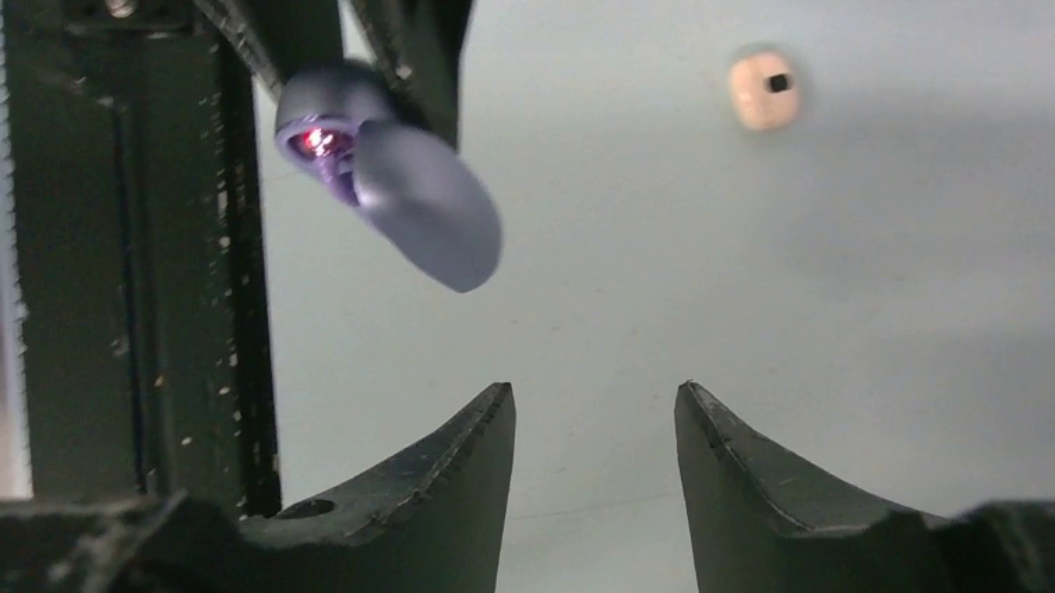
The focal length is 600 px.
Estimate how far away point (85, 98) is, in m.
0.37
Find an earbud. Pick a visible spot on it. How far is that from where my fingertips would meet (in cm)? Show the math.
Where the fingertips would meet: at (594, 394), depth ≈ 14.9 cm
Earbud: at (388, 168), depth ≈ 13.0 cm
Forward = object depth - fingertip depth = 13.0 - 14.9 = -1.9 cm
Right of the fingertips ≈ -4.5 cm
Down from the fingertips ≈ -5.1 cm
Straight-line distance = √(forward² + right² + down²) = √((-1.9)² + (-4.5)² + (-5.1)²) = 7.1 cm
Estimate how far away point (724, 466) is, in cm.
9.3
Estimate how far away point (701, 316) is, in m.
0.44
